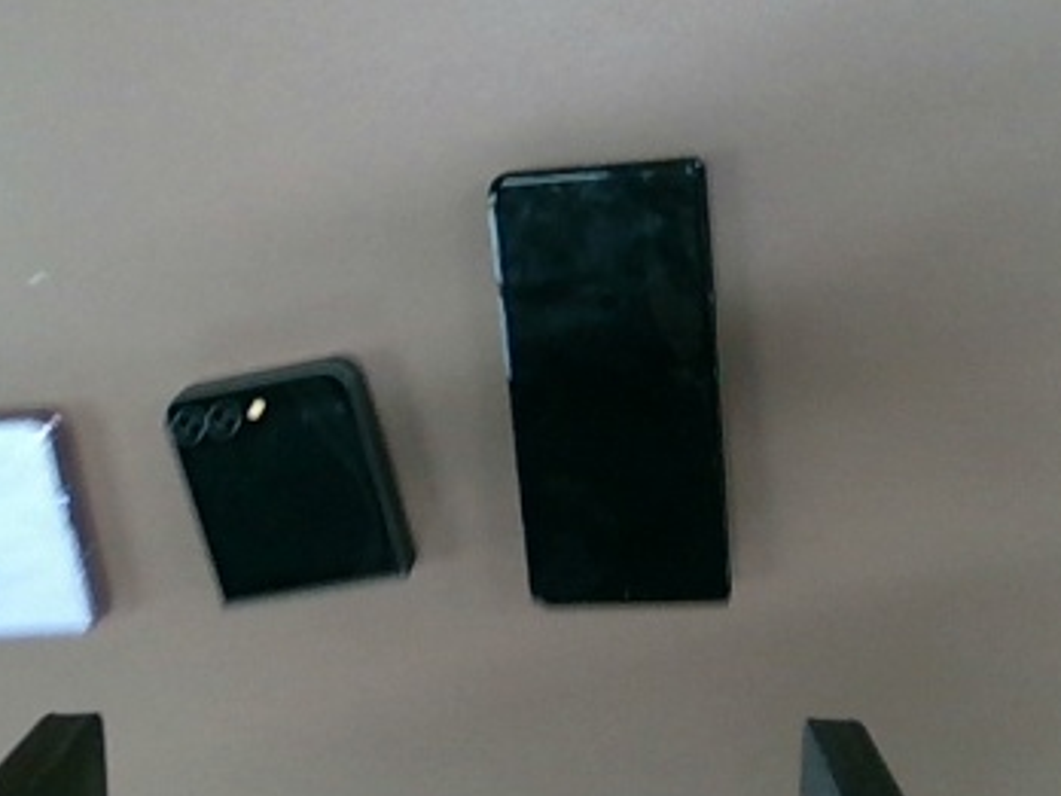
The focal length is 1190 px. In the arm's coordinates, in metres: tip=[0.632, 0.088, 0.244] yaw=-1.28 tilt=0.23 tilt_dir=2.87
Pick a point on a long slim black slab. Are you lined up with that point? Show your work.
Long slim black slab: pixel (608, 388)
Spot straight below the gripper: (586, 289)
Offset right in the image ~ 0.007 m
Offset up in the image ~ -0.035 m
Image right, in the arm's axes = (cos(yaw), sin(yaw)) = (cos(-1.28), sin(-1.28)) = (0.287, -0.958)
Image up, in the arm's axes = (-sin(yaw), cos(yaw)) = (0.958, 0.287)
Move = offset right * image right + offset up * image up = 0.007 * (0.287, -0.958) + (-0.035) * (0.958, 0.287) = (-0.032, -0.017) m
New position = tip + move = (0.632, 0.088) + (-0.032, -0.017) = (0.600, 0.071) m
Length of the move = sqrt((-0.032)**2 + (-0.017)**2) = 0.036 m
Lined up (within 0.02 m)? 0.036 >= 0.02, so no
